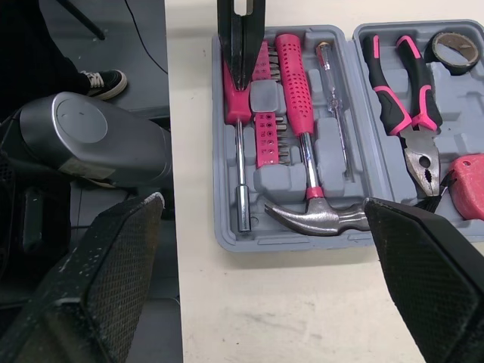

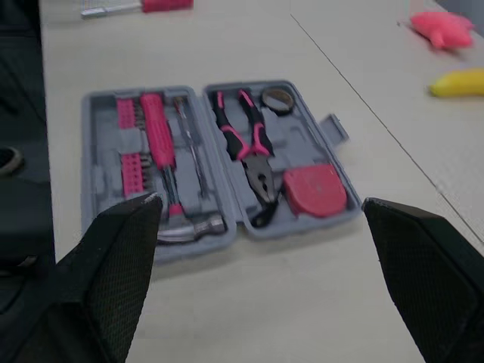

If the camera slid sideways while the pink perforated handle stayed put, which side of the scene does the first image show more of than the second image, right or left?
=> Left
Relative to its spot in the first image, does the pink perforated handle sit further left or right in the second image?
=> Left
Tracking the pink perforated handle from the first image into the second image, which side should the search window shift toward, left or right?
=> Left
